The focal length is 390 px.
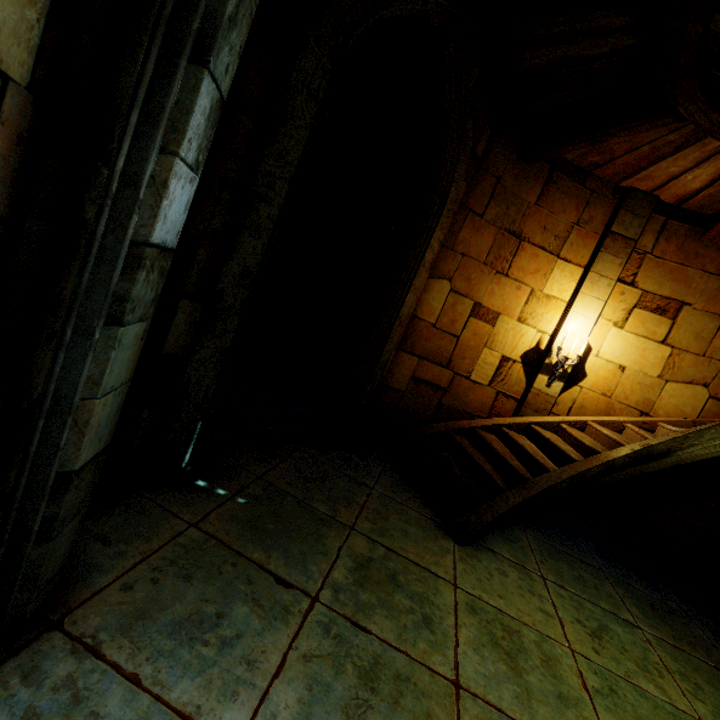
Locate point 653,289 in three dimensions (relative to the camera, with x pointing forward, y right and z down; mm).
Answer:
(6714, 5024, -1208)

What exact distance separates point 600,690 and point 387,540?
2.05m

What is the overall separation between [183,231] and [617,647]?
550cm

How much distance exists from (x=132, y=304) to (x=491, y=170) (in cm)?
616

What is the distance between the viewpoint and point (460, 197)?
6104 millimetres

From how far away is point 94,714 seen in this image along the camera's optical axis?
67.8 inches

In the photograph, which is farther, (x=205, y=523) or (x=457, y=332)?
(x=457, y=332)

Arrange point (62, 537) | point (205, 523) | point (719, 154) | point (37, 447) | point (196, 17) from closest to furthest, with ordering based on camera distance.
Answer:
point (196, 17) → point (37, 447) → point (62, 537) → point (205, 523) → point (719, 154)

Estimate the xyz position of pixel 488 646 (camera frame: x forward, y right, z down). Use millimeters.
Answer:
(3158, 1040, 2321)

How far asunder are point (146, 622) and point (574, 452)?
5.46m

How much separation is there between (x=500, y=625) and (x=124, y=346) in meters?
3.77

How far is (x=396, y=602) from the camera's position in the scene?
3.20m

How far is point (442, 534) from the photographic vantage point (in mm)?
4631

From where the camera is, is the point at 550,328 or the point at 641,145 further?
the point at 550,328

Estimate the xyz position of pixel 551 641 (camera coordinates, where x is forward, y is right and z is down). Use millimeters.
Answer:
(3553, 1742, 2562)

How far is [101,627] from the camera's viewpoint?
208cm

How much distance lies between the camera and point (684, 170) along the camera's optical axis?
5657 millimetres

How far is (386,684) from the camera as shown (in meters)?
2.46

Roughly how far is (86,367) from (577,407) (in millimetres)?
7492

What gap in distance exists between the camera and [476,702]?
103 inches

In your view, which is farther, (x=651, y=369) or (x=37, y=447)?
(x=651, y=369)

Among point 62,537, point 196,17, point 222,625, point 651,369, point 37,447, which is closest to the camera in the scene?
point 196,17

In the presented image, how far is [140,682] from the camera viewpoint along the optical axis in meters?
1.91
